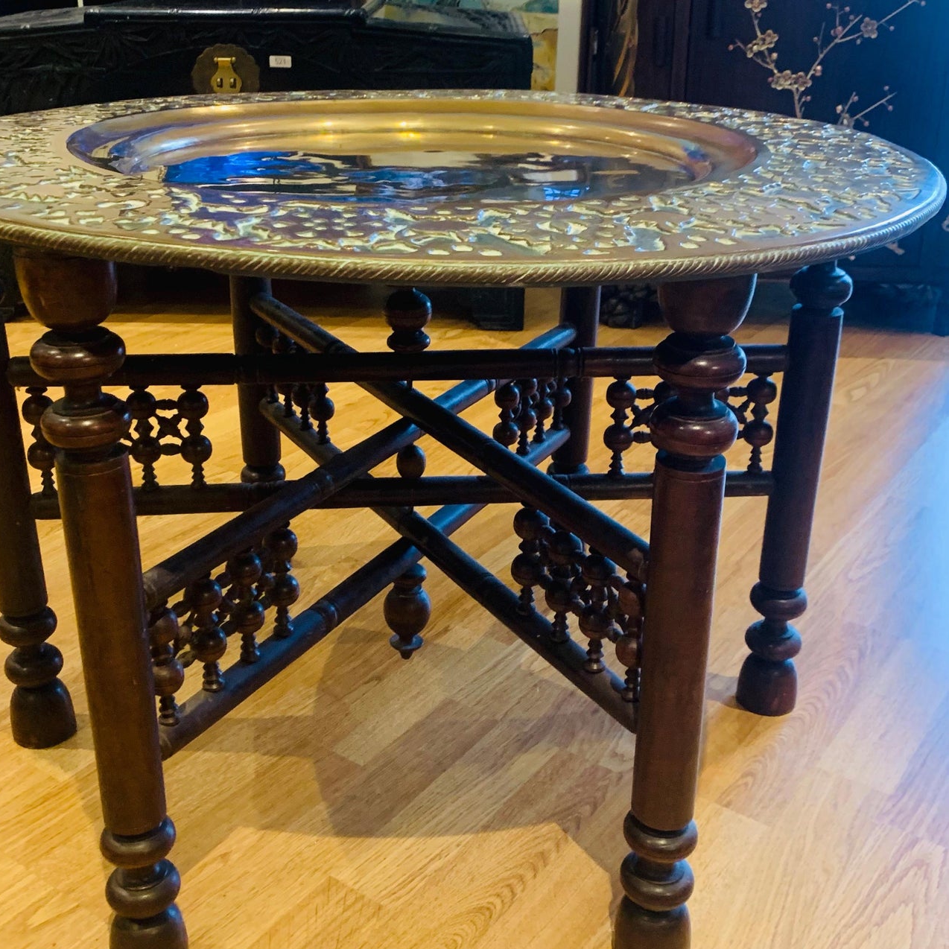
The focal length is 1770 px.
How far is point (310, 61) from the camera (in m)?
2.437
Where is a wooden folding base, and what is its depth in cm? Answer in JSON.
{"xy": [269, 503], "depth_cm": 126.7}
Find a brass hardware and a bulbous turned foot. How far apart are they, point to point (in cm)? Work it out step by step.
Brass hardware: pixel (226, 71), depth ≈ 243.8 cm
Bulbous turned foot: pixel (144, 908), depth ≈ 119.6 cm
Gap in the image plane ≈ 88.3 cm
Depth gap = 243.8 - 119.6 = 124.2 cm
Distance = √(gap in the image plane² + depth gap²) = √(88.3² + 124.2²) = 152.4 cm
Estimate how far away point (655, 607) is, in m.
1.139
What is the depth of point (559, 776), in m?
1.421
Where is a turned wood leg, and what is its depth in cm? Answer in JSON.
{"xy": [107, 610], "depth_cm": 113.2}
